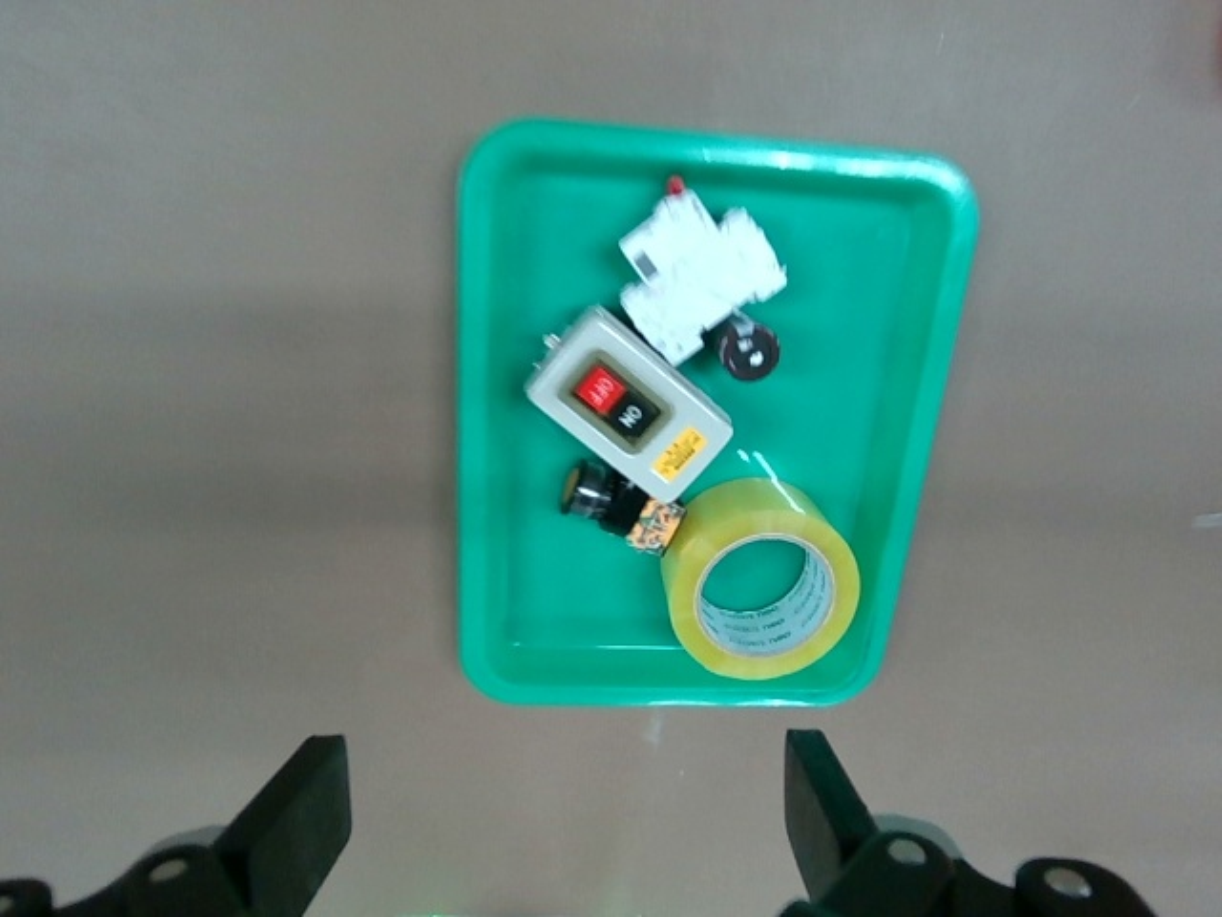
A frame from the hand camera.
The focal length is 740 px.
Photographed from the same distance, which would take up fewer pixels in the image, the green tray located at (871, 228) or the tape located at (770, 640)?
the tape
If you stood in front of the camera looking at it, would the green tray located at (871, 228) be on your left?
yes
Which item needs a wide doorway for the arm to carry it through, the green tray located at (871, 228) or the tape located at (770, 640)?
the green tray
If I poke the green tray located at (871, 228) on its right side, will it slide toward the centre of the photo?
yes
